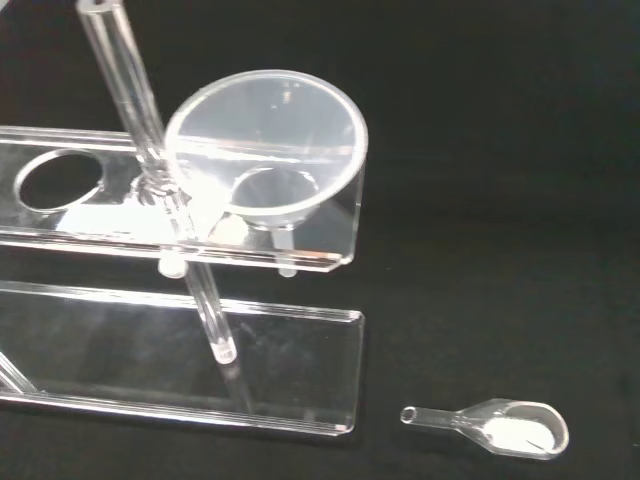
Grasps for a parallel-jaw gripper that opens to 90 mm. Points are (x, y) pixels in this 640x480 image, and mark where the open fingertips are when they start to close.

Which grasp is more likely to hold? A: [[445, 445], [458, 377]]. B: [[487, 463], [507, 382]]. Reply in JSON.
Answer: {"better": "B", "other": "slips"}

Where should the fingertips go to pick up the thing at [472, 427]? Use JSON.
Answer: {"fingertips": [[514, 452], [515, 397]]}

